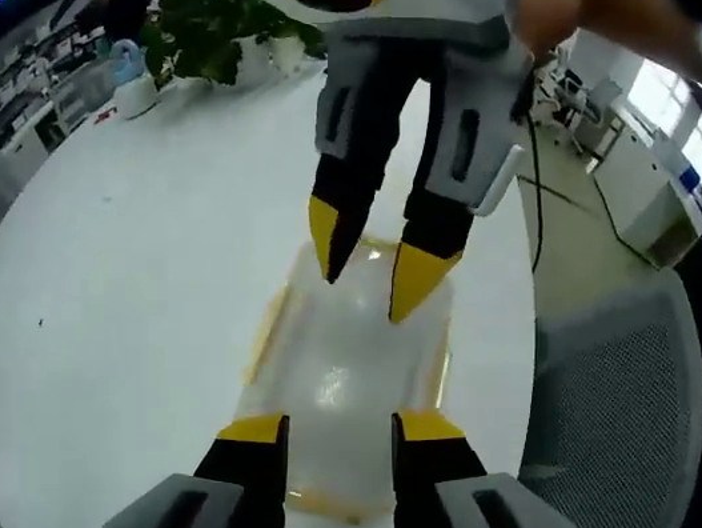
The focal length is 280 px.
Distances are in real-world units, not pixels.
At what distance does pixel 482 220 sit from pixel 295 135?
291 mm

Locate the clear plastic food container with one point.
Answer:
(348, 367)

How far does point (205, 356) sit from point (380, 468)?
17.5 cm

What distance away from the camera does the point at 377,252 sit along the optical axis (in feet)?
0.926

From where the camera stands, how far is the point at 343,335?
0.235 m

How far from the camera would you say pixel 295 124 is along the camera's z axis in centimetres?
40.6

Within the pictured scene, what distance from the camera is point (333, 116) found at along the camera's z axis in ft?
0.391

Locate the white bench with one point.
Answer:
(107, 322)

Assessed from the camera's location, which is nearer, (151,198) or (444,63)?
(444,63)

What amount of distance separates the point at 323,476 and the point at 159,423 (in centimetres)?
15.1

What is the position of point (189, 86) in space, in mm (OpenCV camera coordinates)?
(-417, -472, 538)

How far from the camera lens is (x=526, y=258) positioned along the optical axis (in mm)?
297

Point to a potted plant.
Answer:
[205,35]

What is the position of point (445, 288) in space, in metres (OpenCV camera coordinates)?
(0.093, 0.023, 0.266)

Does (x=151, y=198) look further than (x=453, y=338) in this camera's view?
Yes

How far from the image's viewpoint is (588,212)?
1572 millimetres

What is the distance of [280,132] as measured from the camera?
1.287 feet

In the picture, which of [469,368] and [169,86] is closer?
[469,368]

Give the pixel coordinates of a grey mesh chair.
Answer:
(614, 412)

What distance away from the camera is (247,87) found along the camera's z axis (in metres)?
0.487
